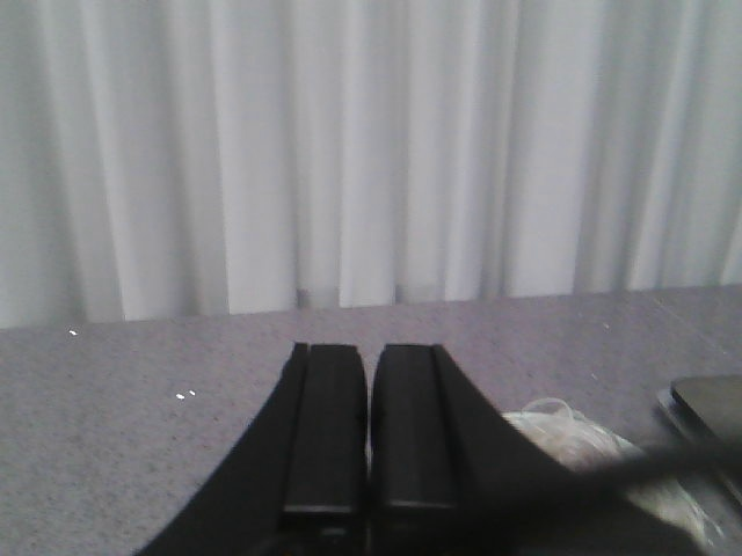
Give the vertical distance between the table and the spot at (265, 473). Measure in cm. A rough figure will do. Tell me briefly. Measured up from the table, the spot at (265, 473) is at 28 cm.
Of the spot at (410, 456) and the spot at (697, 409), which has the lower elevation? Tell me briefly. The one that's lower is the spot at (697, 409).
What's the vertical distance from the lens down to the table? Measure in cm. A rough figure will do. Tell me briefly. The camera is 33 cm above the table.
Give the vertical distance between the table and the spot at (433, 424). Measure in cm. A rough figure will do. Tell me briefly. Measured up from the table, the spot at (433, 424) is at 27 cm.
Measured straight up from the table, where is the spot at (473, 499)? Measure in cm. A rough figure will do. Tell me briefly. Relative to the table, the height of the spot at (473, 499) is 28 cm.
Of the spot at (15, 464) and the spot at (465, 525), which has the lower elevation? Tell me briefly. Of the spot at (15, 464) and the spot at (465, 525), the spot at (15, 464) is lower.
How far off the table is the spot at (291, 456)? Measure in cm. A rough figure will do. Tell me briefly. Measured up from the table, the spot at (291, 456) is at 28 cm.
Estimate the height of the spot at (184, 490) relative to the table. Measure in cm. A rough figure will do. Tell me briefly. Measured up from the table, the spot at (184, 490) is at 0 cm.
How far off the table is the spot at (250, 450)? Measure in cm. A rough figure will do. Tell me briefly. The spot at (250, 450) is 28 cm above the table.
